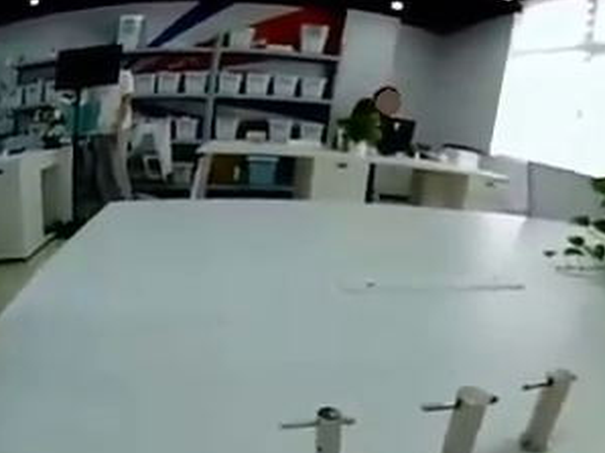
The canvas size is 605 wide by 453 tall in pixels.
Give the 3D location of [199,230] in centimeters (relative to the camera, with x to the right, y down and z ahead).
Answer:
(-19.1, 0.2, 79.0)

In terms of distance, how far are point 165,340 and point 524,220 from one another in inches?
46.97

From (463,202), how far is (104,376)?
3.296 meters

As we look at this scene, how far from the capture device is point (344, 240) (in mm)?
782

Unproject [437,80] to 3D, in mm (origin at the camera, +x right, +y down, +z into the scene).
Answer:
(1737, -2085, 5535)

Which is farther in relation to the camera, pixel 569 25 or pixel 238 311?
pixel 569 25

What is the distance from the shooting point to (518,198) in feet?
11.717

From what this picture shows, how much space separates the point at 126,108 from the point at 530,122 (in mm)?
3804

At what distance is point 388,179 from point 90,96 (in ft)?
10.296

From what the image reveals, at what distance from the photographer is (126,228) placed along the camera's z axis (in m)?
0.792

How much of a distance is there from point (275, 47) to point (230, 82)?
664mm

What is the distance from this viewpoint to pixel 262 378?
34.1 cm

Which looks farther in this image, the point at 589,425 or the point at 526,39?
the point at 526,39

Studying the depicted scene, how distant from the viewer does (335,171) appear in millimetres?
2997

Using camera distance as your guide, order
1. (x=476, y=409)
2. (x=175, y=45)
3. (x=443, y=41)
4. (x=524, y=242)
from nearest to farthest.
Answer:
(x=476, y=409)
(x=524, y=242)
(x=175, y=45)
(x=443, y=41)

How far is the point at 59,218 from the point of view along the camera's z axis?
3426 mm

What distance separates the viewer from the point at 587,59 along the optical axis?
2.896 metres

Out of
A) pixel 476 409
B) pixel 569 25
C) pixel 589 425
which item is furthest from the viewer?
pixel 569 25

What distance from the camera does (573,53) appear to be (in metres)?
3.072

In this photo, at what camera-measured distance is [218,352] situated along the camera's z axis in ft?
1.238

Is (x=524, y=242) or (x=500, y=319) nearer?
(x=500, y=319)

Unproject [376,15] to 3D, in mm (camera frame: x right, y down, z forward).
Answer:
(810, -2863, 5238)

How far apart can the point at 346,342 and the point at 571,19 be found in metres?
4.126
